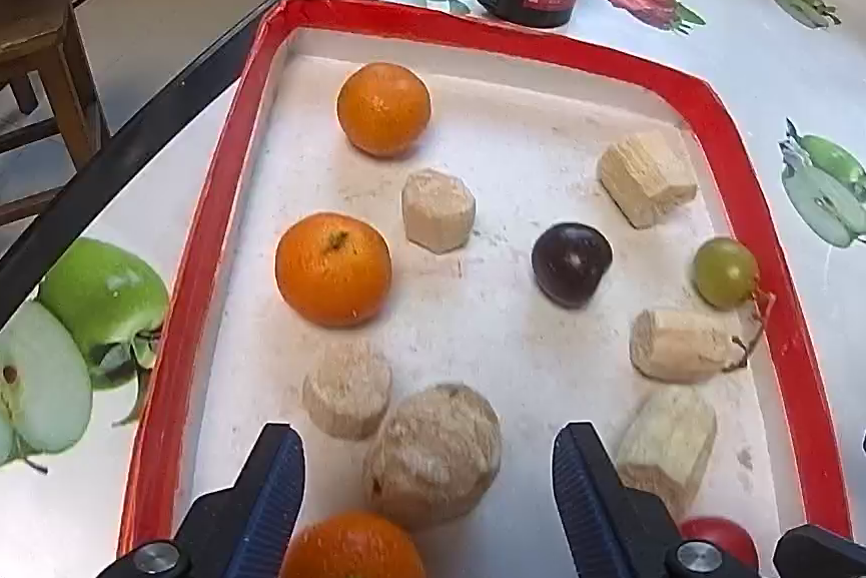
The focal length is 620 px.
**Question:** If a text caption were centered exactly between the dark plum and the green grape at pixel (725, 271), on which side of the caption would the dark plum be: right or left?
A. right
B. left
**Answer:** B. left

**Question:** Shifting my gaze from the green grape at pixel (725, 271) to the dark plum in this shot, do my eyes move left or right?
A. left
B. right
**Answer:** A. left

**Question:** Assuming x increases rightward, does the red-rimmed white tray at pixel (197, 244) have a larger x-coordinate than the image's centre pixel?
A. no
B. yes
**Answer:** A. no

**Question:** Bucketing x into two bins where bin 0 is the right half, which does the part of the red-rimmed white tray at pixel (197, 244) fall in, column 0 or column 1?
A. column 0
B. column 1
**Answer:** B. column 1

